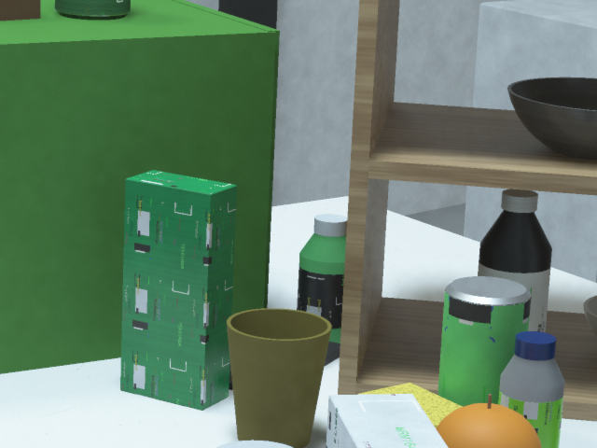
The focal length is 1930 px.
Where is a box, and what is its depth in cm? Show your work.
Pixel: (177, 287)
Opposite edges: (172, 402), (181, 175)
Size in pixels = sqrt((181 - 172)^2 + (402 - 175)^2) = 227 px
True size ≈ 18.2 cm
Distance = focal length * true size / size in pixels = 1930 * 18.2 / 227 = 154.7 cm
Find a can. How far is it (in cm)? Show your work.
Pixel: (479, 336)
Opposite edges: (441, 339), (514, 344)
Size in pixels = sqrt((514 - 441)^2 + (344 - 339)^2) = 73 px
True size ≈ 5.7 cm
Distance = focal length * true size / size in pixels = 1930 * 5.7 / 73 = 150.7 cm
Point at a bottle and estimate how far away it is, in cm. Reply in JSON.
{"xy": [324, 272], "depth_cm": 169.6}
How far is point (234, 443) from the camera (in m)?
1.418
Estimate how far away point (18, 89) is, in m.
1.543
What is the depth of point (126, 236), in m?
1.538
